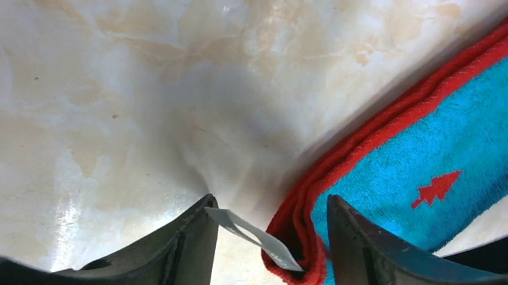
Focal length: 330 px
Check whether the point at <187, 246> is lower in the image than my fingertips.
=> yes
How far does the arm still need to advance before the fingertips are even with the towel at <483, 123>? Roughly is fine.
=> 0.05 metres
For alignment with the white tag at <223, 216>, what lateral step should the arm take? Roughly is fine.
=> left 0.02 metres
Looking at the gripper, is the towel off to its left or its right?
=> right
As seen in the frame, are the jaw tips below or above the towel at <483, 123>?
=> below
